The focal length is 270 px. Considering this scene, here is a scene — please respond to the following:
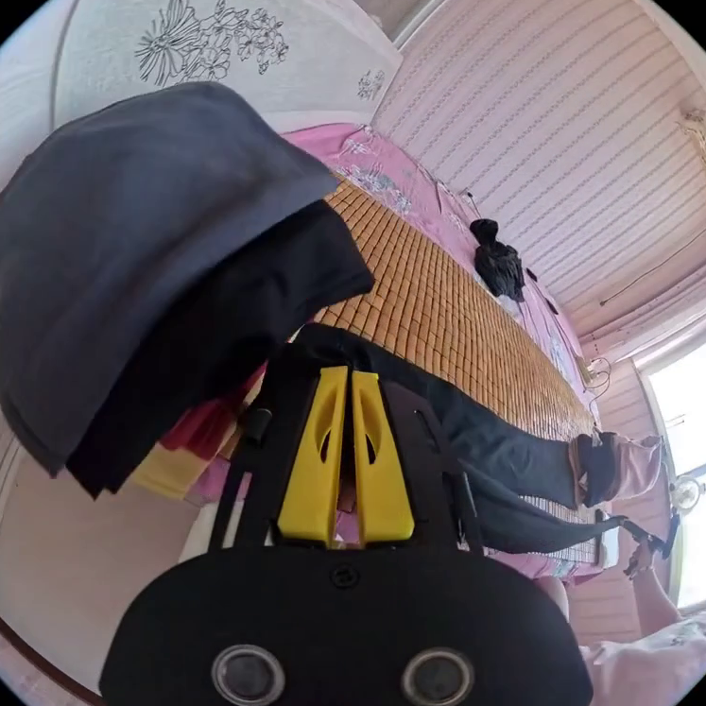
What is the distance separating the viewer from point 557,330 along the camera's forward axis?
1349 millimetres

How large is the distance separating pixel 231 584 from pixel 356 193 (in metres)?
0.87

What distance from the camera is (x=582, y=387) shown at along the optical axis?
4.018ft

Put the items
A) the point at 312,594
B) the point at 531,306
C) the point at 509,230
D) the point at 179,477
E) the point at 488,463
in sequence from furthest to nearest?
the point at 509,230
the point at 531,306
the point at 488,463
the point at 179,477
the point at 312,594

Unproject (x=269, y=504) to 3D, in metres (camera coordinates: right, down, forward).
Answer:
(-0.022, 0.040, 0.062)

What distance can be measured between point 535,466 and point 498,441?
20.7 cm

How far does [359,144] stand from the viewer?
3.459 feet

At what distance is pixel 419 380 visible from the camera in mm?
456

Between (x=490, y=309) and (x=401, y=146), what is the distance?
138.4 centimetres

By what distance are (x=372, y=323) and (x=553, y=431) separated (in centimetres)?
76.2

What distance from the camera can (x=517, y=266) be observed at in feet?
3.92

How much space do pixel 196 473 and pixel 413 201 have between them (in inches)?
44.17

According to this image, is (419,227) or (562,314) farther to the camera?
(562,314)

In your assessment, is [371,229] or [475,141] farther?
[475,141]

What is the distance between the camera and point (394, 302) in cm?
54.8

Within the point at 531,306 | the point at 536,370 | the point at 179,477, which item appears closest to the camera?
the point at 179,477

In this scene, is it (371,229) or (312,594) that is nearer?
(312,594)

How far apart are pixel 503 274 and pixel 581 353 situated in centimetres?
129.9

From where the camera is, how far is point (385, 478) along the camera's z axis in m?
0.07

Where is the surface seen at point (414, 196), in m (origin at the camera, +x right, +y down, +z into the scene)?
(0.263, -0.682, 1.028)

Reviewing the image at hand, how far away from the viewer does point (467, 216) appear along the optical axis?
1345 millimetres

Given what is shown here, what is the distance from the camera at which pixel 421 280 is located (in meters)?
0.65

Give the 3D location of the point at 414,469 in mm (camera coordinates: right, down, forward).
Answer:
(18, 35, 74)
